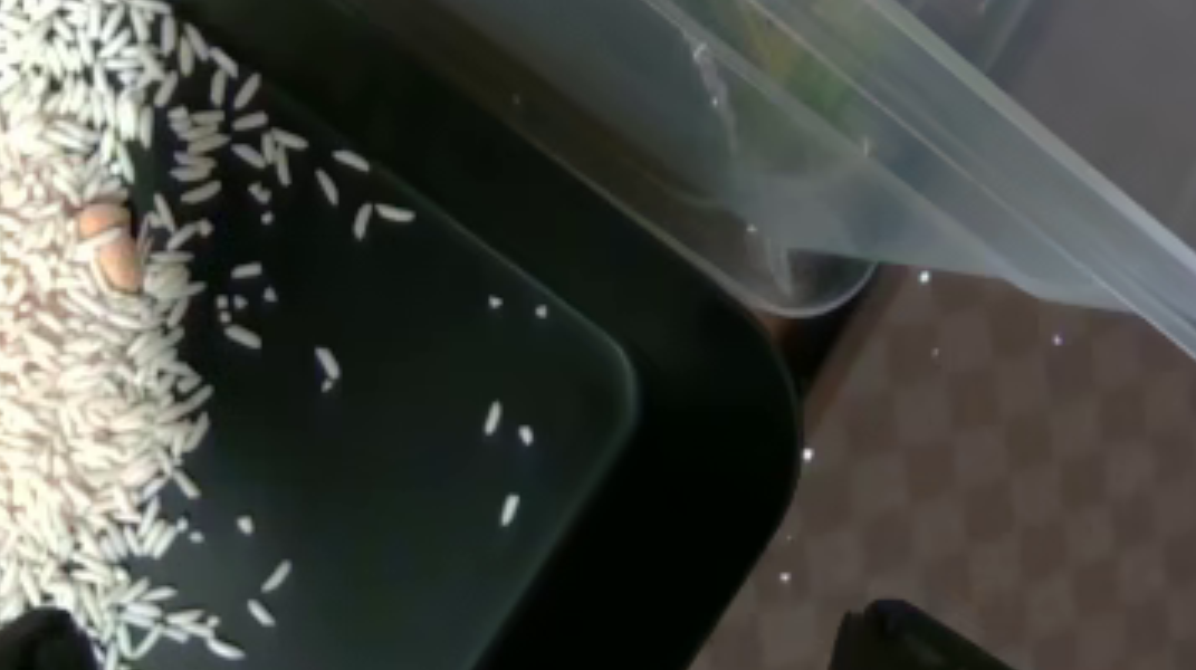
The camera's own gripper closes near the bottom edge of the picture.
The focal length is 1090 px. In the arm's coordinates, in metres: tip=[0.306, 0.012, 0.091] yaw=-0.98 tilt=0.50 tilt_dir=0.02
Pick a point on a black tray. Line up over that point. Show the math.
Black tray: at (484, 644)
Spot straight below the gripper: (290, 447)
Error right in the picture ~ 0.036 m
Error up in the picture ~ -0.038 m
Picture right, in the arm's axes = (cos(yaw), sin(yaw)) = (cos(-0.98), sin(-0.98)) = (0.557, -0.830)
Picture up, in the arm's axes = (-sin(yaw), cos(yaw)) = (0.830, 0.557)
Move = error right * picture right + error up * picture up = 0.036 * (0.557, -0.830) + (-0.038) * (0.830, 0.557) = (-0.011, -0.051) m
New position = tip + move = (0.306, 0.012) + (-0.011, -0.051) = (0.295, -0.039) m
Length of the move = sqrt((-0.011)**2 + (-0.051)**2) = 0.052 m
Lined up before the move (within 0.02 m)? 0.052 >= 0.02, so no
